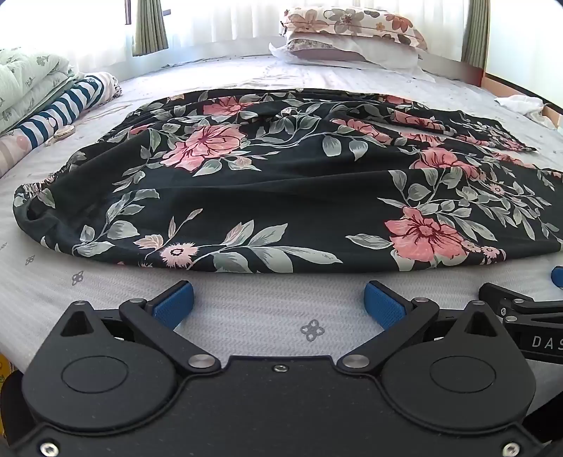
Seen from the camera, the surface at (197, 154) lies at a depth of 28.6 cm.
Between the surface at (300, 194) and the surface at (448, 68), the distance is 189.0 cm.
Between the surface at (182, 11) and the surface at (300, 194), the one that comes first in depth is the surface at (300, 194).
The distance from the camera to the surface at (448, 68) comes out to 131.6 cm.
Measured from the camera, the surface at (361, 216) is 19.9 cm away.
The nearer to the camera, of the surface at (273, 136) and the surface at (162, 190), is the surface at (162, 190).
The 3D distance between the surface at (361, 216) and the surface at (273, 136) comes to 17.7 cm.
